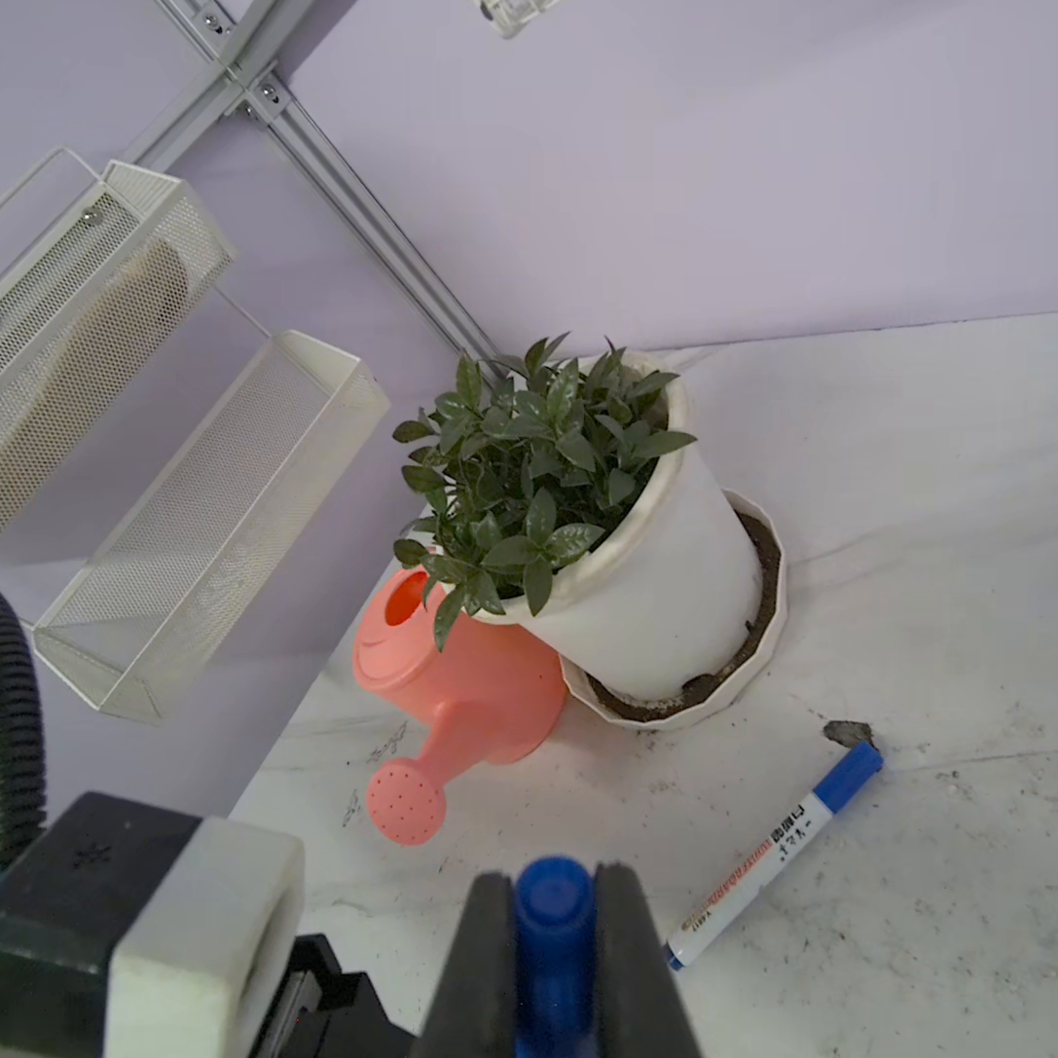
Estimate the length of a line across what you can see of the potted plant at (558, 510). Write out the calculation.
Real size ≈ 20.0 cm
Opposite edges: (495, 385), (657, 703)
Apparent size = √((657 - 495)² + (703 - 385)²) = 357 px
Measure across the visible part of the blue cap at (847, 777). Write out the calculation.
Real size ≈ 3.4 cm
Opposite edges: (823, 802), (876, 749)
Apparent size = √((876 - 823)² + (802 - 749)²) = 75 px
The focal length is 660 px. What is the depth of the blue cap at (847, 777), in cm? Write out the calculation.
Distance = focal length · real size / apparent size = 660 · 3.4 / 75 = 29.9 cm
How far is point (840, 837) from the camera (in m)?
0.31
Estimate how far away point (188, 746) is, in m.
0.66
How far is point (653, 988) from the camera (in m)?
0.07
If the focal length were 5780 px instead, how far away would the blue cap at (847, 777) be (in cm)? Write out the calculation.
Distance = focal length · real size / apparent size = 5780 · 3.4 / 75 = 262.0 cm
